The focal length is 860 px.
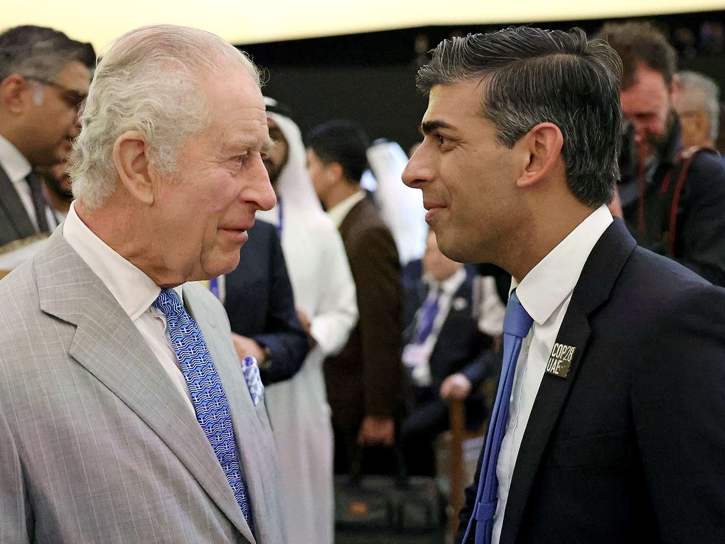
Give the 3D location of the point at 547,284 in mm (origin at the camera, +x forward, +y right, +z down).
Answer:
(1689, 364, 24)

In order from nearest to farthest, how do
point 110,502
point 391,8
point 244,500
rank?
point 110,502
point 244,500
point 391,8

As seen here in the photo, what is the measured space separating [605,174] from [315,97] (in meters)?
3.08

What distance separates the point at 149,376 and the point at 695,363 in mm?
898

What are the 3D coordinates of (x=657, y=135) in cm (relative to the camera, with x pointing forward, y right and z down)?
(283, 97, -45)

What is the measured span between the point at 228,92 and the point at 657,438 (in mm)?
930

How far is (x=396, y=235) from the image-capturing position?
6.34 meters

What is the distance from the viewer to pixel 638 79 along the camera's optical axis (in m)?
2.77

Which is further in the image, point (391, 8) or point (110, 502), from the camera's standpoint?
point (391, 8)

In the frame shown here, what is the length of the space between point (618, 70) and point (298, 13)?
2537 mm

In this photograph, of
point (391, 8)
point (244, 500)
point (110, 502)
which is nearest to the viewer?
point (110, 502)

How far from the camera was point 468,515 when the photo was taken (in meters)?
1.90

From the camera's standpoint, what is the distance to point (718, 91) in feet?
15.6

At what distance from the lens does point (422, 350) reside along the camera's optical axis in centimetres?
507

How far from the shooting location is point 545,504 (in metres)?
1.52

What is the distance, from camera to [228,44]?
1.55 metres

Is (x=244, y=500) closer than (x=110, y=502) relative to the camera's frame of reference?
No

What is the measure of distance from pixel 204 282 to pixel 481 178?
4.35ft

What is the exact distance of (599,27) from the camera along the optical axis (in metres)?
4.01

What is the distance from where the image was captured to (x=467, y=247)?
1807 millimetres

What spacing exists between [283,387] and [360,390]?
104cm

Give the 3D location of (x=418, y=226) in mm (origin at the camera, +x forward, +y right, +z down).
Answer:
(6416, 419, -340)
